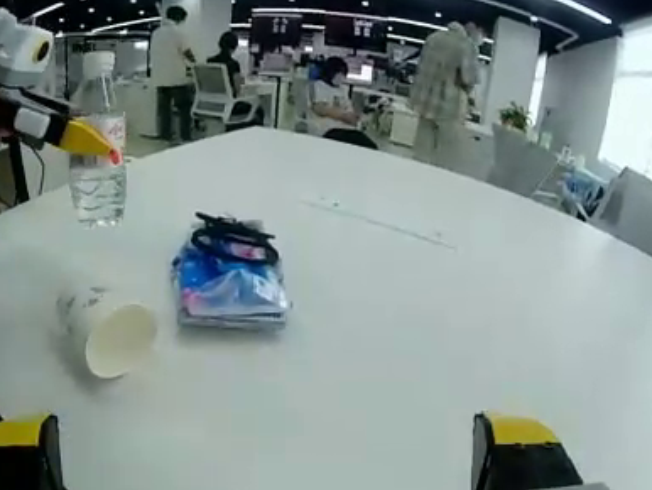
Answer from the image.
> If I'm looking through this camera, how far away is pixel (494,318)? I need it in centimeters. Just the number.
42.3
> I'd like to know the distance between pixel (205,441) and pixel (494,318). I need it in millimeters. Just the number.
370
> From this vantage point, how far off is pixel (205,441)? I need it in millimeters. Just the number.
221
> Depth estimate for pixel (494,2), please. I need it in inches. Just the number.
155.3
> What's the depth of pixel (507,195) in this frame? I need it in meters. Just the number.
1.008
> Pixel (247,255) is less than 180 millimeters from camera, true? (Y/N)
N
